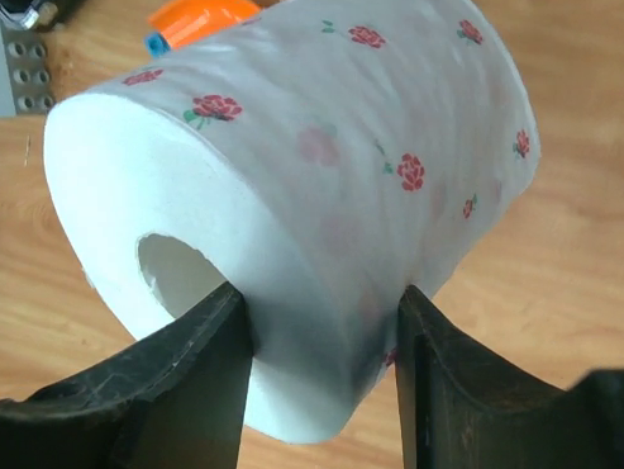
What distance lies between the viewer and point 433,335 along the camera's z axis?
0.326 ft

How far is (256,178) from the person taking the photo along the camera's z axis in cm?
10.7

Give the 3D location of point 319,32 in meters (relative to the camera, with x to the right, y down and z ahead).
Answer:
(0.002, -0.051, 0.137)

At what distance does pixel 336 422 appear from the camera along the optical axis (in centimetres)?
13.5

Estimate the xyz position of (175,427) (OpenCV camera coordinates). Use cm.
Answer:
(-2.1, 3.0, 8.6)

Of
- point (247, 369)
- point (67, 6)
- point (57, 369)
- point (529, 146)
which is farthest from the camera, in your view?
point (57, 369)

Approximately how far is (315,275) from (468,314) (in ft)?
0.76

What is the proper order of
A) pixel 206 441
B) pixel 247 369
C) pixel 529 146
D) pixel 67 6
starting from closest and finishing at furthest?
pixel 206 441
pixel 247 369
pixel 529 146
pixel 67 6

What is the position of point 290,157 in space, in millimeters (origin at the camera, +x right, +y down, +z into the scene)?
(-4, -16, 112)

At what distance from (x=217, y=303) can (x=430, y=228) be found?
56mm

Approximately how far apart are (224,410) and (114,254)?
5.5cm

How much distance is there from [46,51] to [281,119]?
0.31 m

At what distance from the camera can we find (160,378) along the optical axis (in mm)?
82

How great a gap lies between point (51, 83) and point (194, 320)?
0.32 meters

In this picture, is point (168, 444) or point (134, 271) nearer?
point (168, 444)

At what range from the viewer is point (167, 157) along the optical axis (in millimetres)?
114

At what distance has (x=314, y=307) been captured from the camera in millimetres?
115

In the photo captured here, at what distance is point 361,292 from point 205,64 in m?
0.06

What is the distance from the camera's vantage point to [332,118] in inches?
4.75

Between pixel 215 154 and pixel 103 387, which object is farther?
pixel 215 154

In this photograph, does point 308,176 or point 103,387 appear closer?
point 103,387

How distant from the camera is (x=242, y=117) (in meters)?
0.11

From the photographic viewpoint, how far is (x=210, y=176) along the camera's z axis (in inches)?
4.30
